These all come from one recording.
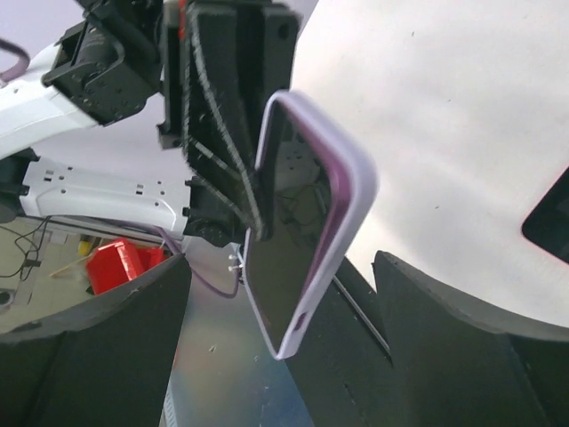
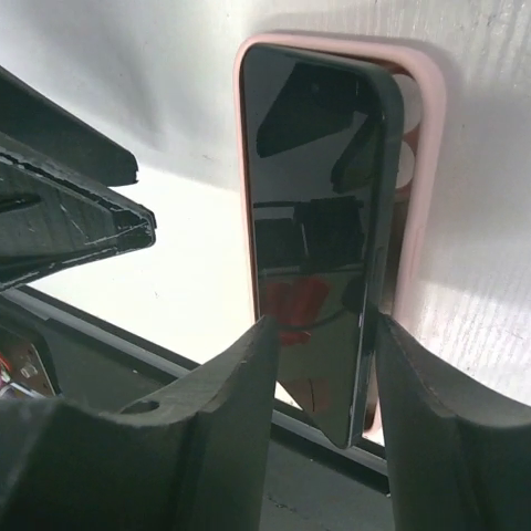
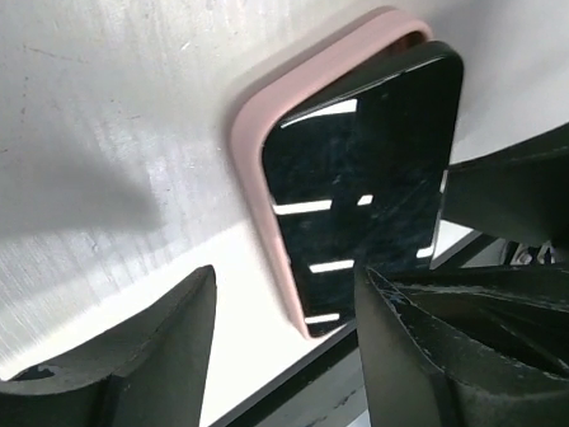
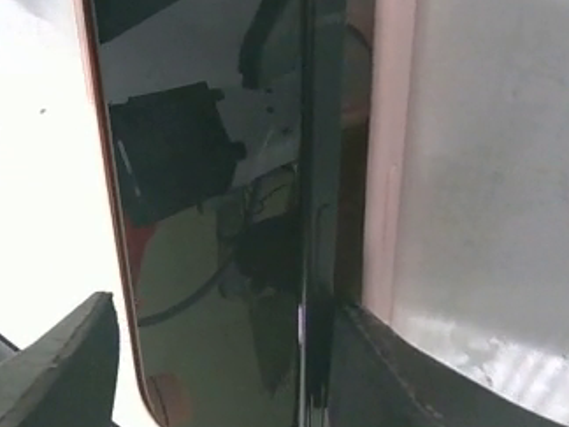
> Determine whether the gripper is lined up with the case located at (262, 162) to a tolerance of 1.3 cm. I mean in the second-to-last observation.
No
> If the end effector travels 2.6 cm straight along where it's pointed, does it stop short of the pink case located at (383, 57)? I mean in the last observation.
No
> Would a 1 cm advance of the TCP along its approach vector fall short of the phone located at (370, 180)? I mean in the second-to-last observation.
Yes
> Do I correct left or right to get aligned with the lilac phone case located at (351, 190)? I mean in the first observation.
Confirmed: right.
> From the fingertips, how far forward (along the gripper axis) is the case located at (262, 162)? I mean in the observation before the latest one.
2 cm forward.
